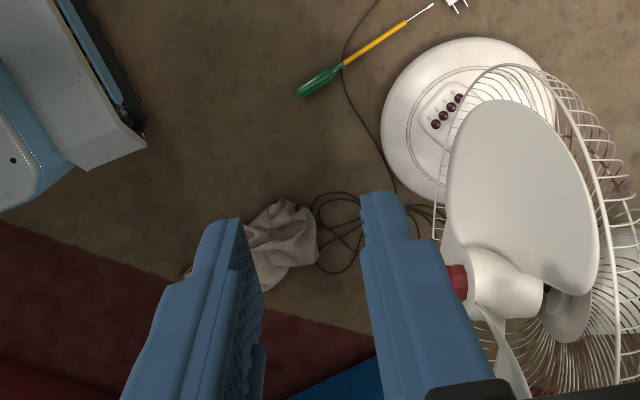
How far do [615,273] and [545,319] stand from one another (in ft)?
0.866

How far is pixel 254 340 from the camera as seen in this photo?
13.3 cm

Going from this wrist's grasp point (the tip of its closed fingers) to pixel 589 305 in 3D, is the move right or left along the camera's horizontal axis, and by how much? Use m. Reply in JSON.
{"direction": "right", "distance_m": 0.251}

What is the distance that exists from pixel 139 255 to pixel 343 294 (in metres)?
0.391

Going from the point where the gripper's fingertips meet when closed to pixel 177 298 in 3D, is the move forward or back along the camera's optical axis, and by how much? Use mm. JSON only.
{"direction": "back", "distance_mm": 38}

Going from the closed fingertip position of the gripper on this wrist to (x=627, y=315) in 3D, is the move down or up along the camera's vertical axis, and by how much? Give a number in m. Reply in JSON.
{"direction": "down", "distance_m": 0.096}

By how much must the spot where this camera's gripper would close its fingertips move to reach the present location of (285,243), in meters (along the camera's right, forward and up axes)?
(-0.057, 0.779, -0.062)

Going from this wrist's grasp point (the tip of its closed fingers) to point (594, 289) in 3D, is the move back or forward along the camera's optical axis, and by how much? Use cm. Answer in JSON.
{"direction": "forward", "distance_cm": 34.0}

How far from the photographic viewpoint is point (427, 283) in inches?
4.06

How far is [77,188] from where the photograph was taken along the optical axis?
0.950 m

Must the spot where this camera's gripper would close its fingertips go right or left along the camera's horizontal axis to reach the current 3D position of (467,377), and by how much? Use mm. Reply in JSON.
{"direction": "right", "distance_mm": 25}

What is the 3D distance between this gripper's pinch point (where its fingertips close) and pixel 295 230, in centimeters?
79.8

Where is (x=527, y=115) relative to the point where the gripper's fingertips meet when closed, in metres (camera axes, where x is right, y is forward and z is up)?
(0.180, 0.304, 0.086)

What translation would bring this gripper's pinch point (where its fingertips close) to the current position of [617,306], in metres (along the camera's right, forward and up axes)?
(0.188, 0.181, -0.052)

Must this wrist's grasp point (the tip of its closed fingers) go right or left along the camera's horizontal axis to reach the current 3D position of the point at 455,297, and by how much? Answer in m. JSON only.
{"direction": "right", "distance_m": 0.028}

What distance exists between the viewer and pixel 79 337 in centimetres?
108.1

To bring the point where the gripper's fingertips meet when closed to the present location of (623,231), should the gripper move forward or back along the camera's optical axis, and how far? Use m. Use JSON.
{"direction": "forward", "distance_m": 0.392}

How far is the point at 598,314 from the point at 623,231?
0.110 metres

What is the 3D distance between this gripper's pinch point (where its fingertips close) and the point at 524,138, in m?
0.366

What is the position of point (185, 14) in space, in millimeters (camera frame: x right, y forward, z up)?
(-208, 830, 287)
